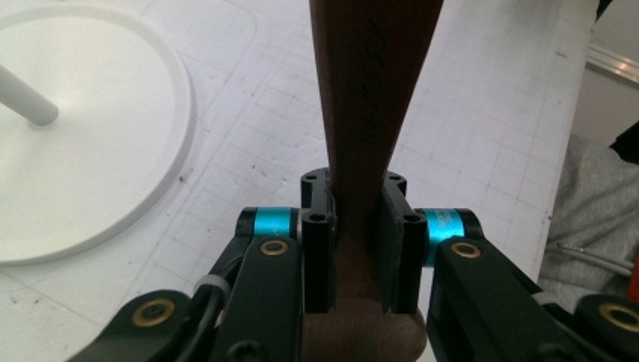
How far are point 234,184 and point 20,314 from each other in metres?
0.15

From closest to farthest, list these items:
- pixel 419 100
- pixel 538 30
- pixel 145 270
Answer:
pixel 145 270 → pixel 419 100 → pixel 538 30

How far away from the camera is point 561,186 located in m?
0.33

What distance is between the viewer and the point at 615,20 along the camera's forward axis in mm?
1046

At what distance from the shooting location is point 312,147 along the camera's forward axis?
0.25 meters

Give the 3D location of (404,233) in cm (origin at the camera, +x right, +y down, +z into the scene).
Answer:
(1.8, 1.1, 7.0)

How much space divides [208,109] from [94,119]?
0.08 m

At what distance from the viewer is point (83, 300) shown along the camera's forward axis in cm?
20.6

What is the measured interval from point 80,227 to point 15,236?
0.128 ft

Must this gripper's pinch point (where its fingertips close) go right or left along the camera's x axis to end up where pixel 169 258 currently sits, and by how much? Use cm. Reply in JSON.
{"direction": "left", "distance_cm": 11.0}

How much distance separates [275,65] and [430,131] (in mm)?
139

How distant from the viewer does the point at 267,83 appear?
10.54 inches

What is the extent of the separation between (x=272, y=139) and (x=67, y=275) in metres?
0.16

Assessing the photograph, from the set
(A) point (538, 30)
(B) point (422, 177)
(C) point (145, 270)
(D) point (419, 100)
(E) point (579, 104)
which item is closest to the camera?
(C) point (145, 270)

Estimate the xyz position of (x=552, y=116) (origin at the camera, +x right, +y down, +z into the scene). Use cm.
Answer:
(19.7, -5.4, 27.5)

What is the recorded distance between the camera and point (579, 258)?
1.006 feet

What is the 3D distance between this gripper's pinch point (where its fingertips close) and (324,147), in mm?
143

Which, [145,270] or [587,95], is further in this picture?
[587,95]

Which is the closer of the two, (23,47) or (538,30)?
(23,47)

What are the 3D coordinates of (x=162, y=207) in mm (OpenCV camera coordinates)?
(-111, 18, 229)

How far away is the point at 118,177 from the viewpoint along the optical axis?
22.4 centimetres

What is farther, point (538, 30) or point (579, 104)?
point (579, 104)

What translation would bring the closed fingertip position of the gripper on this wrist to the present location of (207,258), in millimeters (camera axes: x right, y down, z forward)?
(-85, 45, 106)

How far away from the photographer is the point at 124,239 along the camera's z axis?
0.723 feet

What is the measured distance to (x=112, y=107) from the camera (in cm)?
24.2

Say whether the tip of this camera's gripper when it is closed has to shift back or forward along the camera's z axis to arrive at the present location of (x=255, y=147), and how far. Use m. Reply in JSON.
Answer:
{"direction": "forward", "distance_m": 0.135}

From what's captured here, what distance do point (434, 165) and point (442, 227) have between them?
19.1 cm
